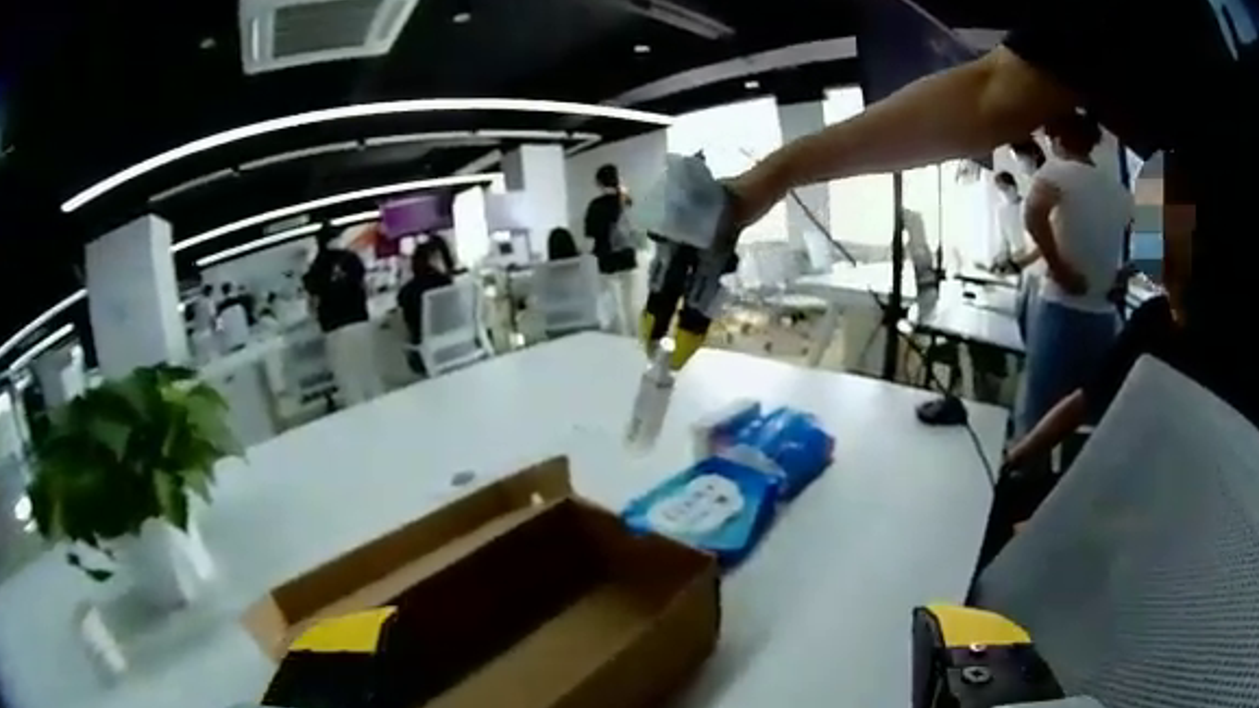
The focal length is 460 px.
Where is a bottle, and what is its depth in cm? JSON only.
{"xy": [654, 391], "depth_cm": 45.6}
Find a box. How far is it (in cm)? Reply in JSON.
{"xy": [563, 621], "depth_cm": 35.9}
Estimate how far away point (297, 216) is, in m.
4.448
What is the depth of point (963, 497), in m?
0.465
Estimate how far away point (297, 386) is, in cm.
235.8
